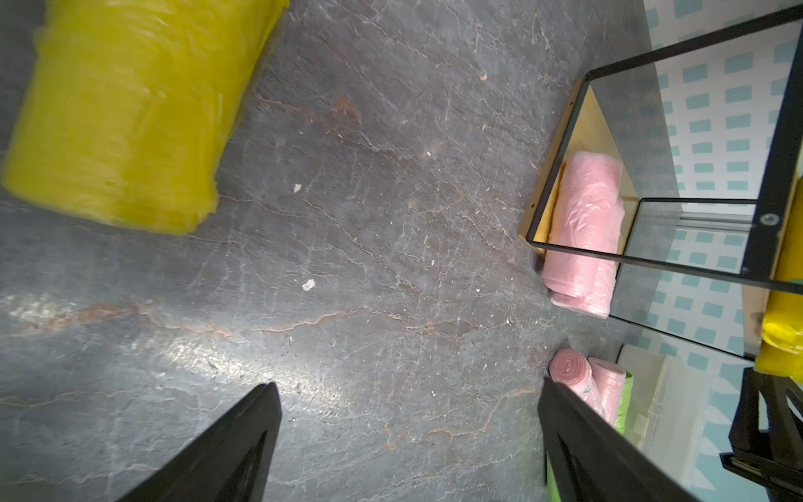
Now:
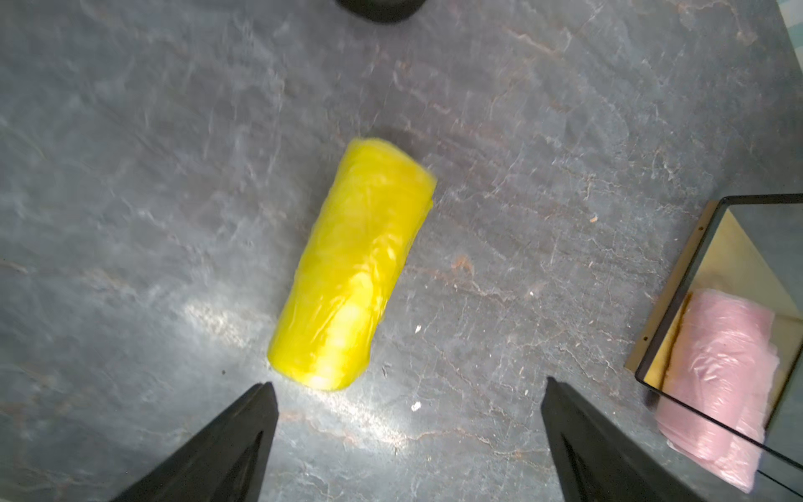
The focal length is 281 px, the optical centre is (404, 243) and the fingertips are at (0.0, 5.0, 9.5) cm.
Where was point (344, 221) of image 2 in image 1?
out of view
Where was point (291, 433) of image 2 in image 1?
[117, 335]
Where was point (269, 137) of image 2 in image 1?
out of view
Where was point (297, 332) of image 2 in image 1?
[48, 126]
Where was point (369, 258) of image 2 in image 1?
[171, 9]
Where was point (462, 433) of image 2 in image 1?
[369, 311]
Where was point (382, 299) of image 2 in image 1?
[221, 100]
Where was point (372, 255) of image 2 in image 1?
[178, 7]
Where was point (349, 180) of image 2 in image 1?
out of view
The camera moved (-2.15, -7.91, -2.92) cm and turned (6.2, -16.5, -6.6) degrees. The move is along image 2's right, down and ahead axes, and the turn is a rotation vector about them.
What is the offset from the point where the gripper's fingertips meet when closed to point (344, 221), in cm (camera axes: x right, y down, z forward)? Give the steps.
In image 1: out of view, so can't triangulate
Depth ≈ 15.5 cm
Right of the camera = (x - centre x) * depth / focal length = (344 - 404) * 15.5 / 281 = -3.3 cm
Down from the camera = (y - centre y) * depth / focal length = (221 - 243) * 15.5 / 281 = -1.2 cm
From the fingertips = (right, down, depth) - fingertips = (-3.3, -1.2, 15.5) - (0.0, 5.0, 9.5) = (-3.3, -6.2, 6.0) cm
Would closing now pinch that exact spot? no
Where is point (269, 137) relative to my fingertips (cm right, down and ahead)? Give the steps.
In image 1: out of view, so can't triangulate
Depth ≈ 17.4 cm
Right of the camera ≈ -8.4 cm
Down from the camera ≈ -6.2 cm
From the fingertips = (right, down, depth) - fingertips = (-8.4, -6.2, 17.4) - (0.0, 5.0, 9.5) = (-8.4, -11.2, 7.9) cm
Would closing now pinch that exact spot? no
